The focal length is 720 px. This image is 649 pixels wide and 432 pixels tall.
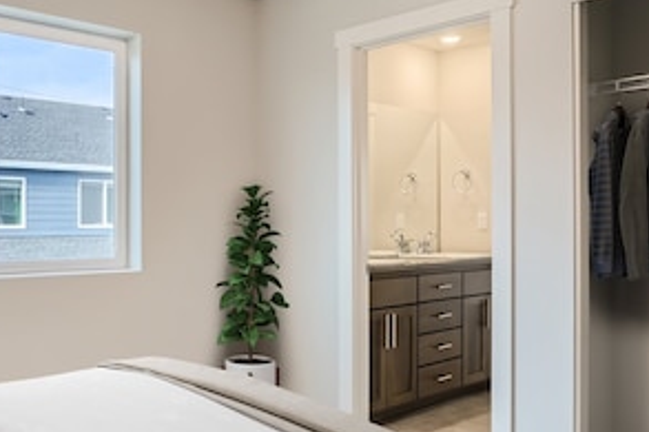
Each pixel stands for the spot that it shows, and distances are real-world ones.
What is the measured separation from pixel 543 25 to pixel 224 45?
175 cm

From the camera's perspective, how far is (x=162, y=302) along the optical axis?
382cm

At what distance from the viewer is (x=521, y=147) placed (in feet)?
11.0

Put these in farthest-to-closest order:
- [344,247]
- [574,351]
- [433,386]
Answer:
1. [433,386]
2. [344,247]
3. [574,351]

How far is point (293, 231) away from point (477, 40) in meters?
2.45

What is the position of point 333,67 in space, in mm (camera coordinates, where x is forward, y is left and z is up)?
(3987, -24, 799)

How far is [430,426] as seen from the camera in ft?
14.6

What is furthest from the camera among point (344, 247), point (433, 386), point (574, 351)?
point (433, 386)

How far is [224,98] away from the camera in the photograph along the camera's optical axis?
165 inches

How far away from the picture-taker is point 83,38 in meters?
3.60

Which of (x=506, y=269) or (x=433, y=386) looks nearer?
(x=506, y=269)

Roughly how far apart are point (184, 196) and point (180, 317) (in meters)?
0.68

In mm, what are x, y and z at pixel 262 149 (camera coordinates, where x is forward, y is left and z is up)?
(4339, 390, 398)

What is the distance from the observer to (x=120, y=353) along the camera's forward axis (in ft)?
11.8

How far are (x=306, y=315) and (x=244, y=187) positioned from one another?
2.77 feet

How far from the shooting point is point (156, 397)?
6.91ft

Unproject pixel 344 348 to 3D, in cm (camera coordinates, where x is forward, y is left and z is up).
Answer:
(392, -9, -72)

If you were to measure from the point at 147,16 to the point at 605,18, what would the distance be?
2261 mm

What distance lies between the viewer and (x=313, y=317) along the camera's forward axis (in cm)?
408

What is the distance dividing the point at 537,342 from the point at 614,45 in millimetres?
1567

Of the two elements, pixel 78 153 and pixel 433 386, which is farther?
pixel 433 386

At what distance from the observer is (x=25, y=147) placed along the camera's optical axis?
11.0ft
